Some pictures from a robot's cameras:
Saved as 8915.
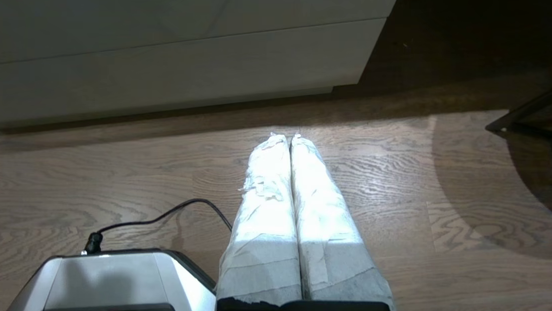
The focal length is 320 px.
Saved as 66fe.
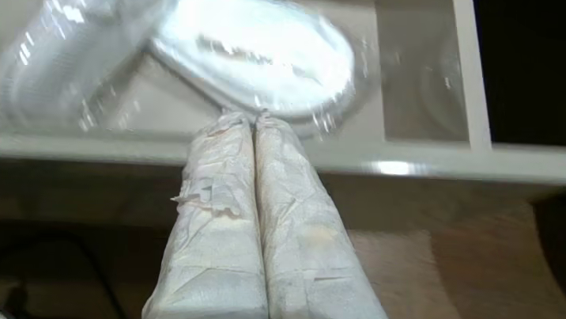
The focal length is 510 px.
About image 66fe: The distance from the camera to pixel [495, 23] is 42.6 inches.
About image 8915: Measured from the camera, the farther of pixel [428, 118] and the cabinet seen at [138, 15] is pixel [428, 118].
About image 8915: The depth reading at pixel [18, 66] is 23.7 inches.
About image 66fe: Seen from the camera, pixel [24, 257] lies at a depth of 31.1 inches.
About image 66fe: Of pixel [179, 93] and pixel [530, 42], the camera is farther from pixel [530, 42].
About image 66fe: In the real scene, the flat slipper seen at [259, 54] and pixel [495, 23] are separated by 30.2 inches, point to point.
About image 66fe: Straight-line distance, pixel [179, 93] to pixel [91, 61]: 3.8 inches.
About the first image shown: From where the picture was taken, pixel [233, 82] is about 29.9 inches away.
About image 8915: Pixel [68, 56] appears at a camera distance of 23.3 inches.
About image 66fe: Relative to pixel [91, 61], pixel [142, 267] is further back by 15.7 inches.
